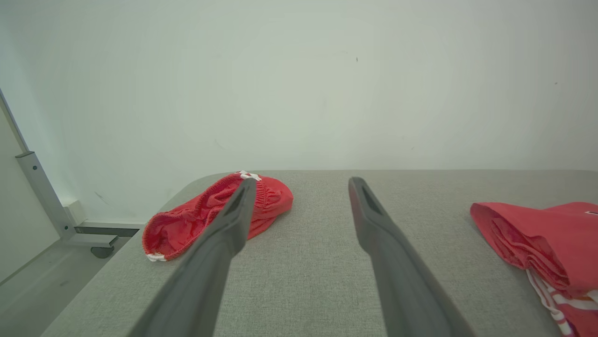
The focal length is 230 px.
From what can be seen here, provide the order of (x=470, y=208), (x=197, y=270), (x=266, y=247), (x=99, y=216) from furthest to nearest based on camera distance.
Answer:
(x=99, y=216), (x=470, y=208), (x=266, y=247), (x=197, y=270)

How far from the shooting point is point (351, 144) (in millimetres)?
677

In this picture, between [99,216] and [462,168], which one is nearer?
[462,168]

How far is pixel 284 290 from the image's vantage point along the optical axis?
24.9 cm

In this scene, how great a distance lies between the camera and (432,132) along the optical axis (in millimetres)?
654

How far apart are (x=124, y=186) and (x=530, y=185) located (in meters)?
1.134

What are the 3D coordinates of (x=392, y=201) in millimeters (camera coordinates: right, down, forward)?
(161, 37, 385)

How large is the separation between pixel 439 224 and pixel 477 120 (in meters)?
0.498

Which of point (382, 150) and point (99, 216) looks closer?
point (382, 150)

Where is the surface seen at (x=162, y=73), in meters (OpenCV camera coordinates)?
(-0.384, -0.299, 0.626)

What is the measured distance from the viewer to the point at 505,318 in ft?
0.688

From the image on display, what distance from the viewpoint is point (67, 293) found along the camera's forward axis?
66.6 cm

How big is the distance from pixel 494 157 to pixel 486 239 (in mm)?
541

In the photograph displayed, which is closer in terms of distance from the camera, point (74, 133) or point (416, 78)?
point (416, 78)

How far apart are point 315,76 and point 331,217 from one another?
42.5 cm

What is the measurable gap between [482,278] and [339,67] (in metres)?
0.548

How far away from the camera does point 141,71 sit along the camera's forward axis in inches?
24.66

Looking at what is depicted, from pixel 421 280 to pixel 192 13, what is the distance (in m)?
0.744

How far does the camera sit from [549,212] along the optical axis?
10.93 inches

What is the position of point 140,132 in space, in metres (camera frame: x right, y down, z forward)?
(-0.495, -0.146, 0.699)

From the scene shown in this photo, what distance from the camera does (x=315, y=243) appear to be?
305 millimetres

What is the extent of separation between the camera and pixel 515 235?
26.3 centimetres

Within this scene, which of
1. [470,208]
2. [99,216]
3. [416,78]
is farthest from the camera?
[99,216]
